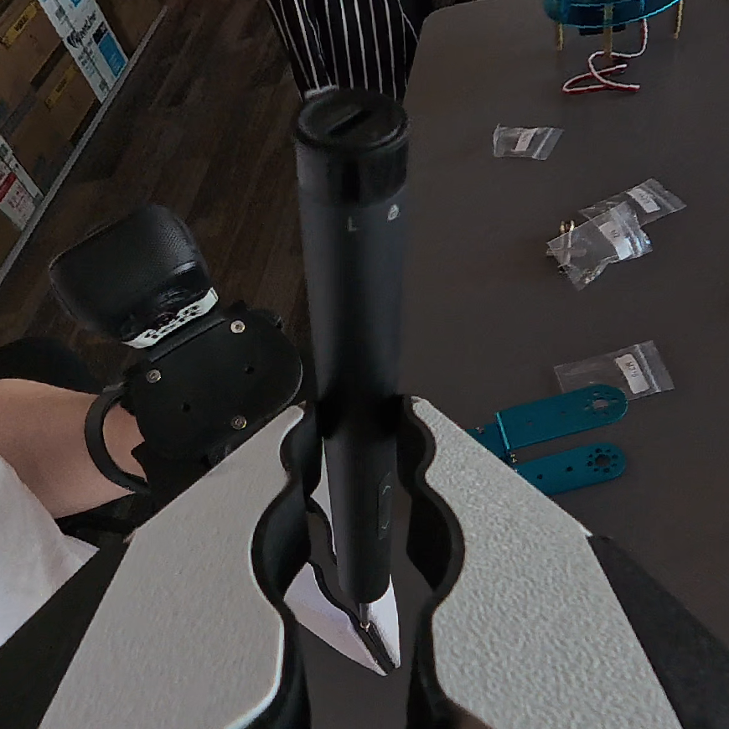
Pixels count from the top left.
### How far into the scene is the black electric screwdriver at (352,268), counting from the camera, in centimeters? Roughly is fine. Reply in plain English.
From the lens, the black electric screwdriver at (352,268) is about 11 cm away.

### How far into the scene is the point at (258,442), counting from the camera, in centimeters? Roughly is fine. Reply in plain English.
From the lens, the point at (258,442) is about 12 cm away.

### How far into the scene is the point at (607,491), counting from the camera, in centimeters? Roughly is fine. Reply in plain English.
From the lens, the point at (607,491) is about 37 cm away.

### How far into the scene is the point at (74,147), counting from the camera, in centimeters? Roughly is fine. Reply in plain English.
From the lens, the point at (74,147) is about 337 cm away.

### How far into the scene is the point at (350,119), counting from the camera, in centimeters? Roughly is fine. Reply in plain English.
From the lens, the point at (350,119) is about 10 cm away.

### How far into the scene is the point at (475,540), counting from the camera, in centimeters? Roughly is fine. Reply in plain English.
From the lens, the point at (475,540) is about 9 cm away.

